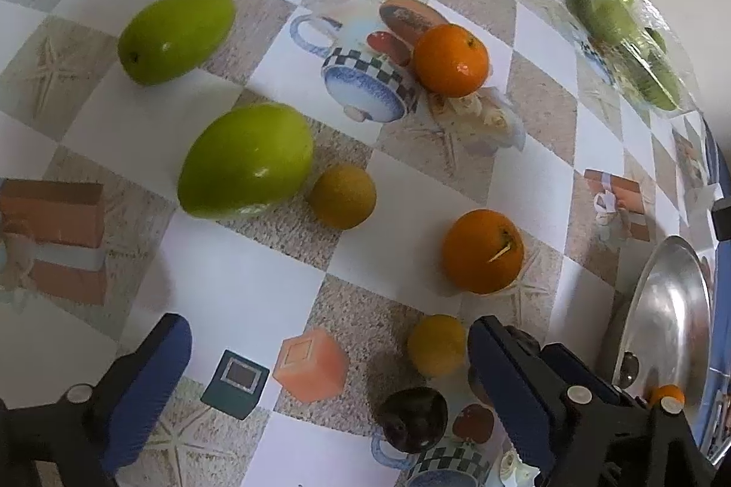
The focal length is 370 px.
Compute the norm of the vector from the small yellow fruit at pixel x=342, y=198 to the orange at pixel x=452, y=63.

0.087 metres

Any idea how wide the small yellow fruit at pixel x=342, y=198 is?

0.025 metres

